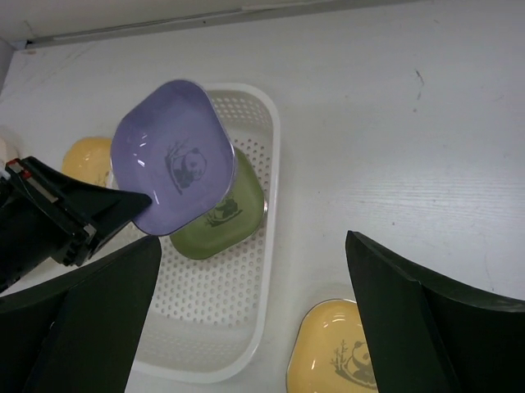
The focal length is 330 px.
(1) Someone directly behind the camera, looking where it looks, wants to face the glossy lavender panda plate @ x=172, y=149. Should they turn right or left?
Solution: left
(2) To find the glossy lavender panda plate @ x=172, y=149 in a copy of this photo flipped top-to-bottom, should you look on the left or right?
Solution: left
